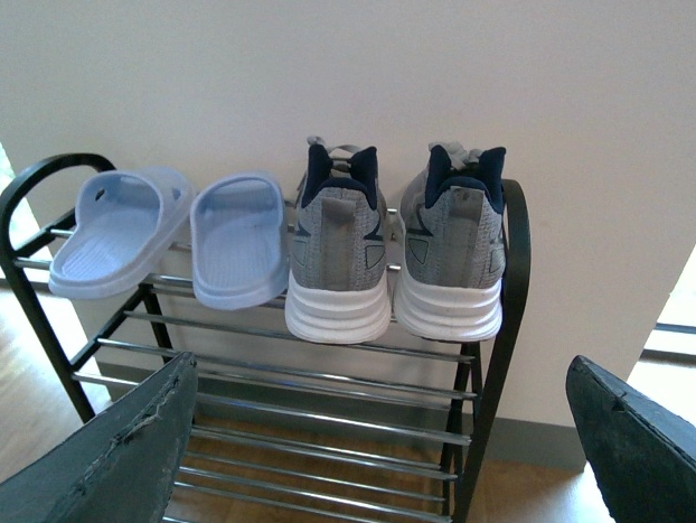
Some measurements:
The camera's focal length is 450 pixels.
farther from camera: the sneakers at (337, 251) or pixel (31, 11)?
pixel (31, 11)
